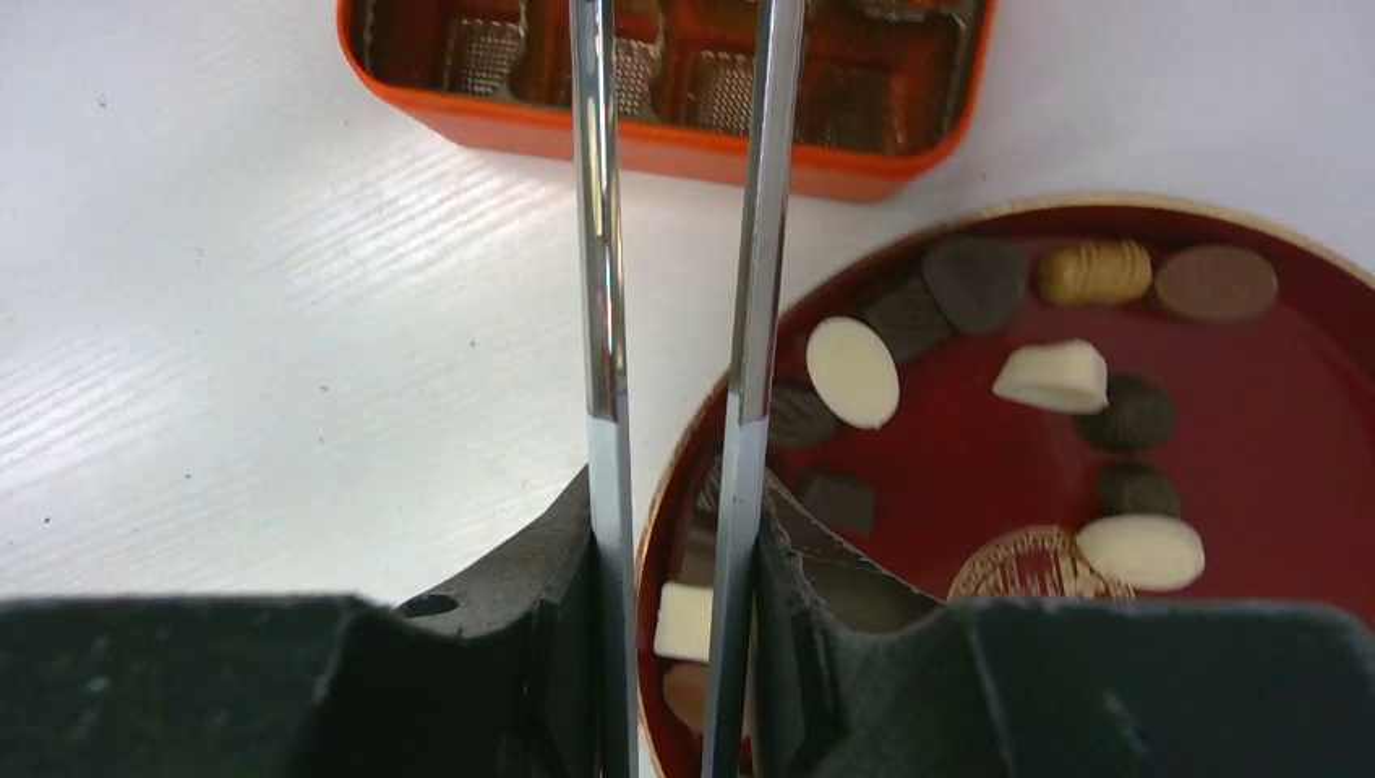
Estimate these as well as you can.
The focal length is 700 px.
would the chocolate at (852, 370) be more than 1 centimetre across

Yep

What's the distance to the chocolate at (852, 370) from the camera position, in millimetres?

239

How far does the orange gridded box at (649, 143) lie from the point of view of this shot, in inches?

8.0

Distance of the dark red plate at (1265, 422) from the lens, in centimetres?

24.8

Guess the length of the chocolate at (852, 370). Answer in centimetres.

4.0

